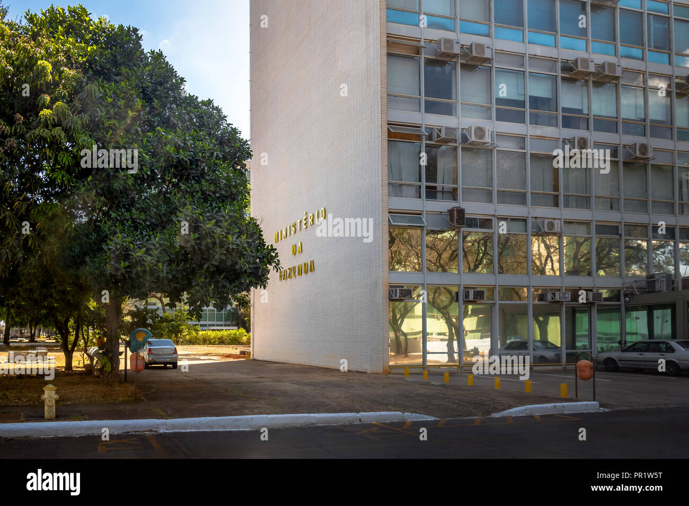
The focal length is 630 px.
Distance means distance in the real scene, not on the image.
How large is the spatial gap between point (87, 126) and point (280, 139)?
74.1 feet

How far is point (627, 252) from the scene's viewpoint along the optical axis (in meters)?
27.6

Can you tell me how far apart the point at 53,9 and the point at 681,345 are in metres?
22.8

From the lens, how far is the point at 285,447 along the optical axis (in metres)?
9.18

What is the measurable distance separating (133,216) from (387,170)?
11496 millimetres

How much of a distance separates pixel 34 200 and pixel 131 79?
4.14 meters

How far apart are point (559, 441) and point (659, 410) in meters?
5.63

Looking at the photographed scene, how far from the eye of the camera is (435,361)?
80.0 ft

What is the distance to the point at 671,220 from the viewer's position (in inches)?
1109

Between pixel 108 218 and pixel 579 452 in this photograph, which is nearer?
pixel 579 452

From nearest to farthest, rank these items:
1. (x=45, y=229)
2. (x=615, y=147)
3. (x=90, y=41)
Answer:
(x=45, y=229), (x=90, y=41), (x=615, y=147)

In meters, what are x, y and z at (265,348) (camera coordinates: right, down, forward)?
(-4.85, 5.86, 38.69)

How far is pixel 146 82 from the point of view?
54.3 feet

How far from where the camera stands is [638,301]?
26.9 meters

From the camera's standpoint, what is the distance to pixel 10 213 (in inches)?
517

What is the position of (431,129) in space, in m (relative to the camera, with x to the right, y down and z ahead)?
(3.41, -4.84, 24.73)

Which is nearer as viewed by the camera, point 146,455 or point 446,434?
point 146,455

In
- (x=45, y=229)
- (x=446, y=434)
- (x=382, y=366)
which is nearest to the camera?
(x=446, y=434)

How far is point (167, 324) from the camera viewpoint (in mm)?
26281

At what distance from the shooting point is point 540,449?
894cm

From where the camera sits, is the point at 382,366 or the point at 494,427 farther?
the point at 382,366

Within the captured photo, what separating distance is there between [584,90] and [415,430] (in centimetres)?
2150

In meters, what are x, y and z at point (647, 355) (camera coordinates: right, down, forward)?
(11.37, 3.85, 23.73)
